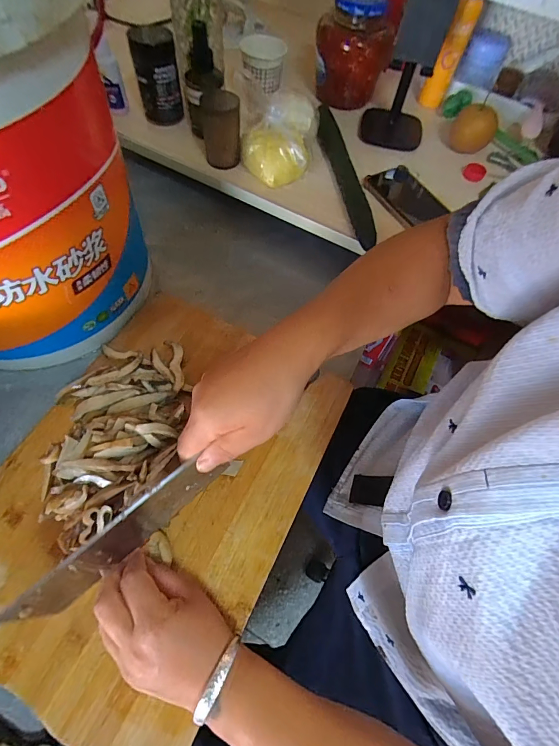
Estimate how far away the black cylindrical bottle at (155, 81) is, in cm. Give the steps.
Opposite edges: (148, 25), (167, 126)
Actual span ≈ 15.8 cm
Apparent span = √((167 − 148)² + (126 − 25)²) = 103 px
Focal length ≈ 350 px
Distance = focal length × actual span ÷ apparent span = 350 × 15.8 ÷ 103 = 53.7 cm
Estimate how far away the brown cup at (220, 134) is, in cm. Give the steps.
Opposite edges: (219, 89), (221, 169)
Actual span ≈ 11.5 cm
Apparent span = √((221 − 219)² + (169 − 89)²) = 80 px
Distance = focal length × actual span ÷ apparent span = 350 × 11.5 ÷ 80 = 50.3 cm
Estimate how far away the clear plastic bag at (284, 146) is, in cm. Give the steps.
Opposite edges: (279, 93), (279, 187)
Actual span ≈ 13.6 cm
Apparent span = 187 − 93 = 94 px
Distance = focal length × actual span ÷ apparent span = 350 × 13.6 ÷ 94 = 50.6 cm
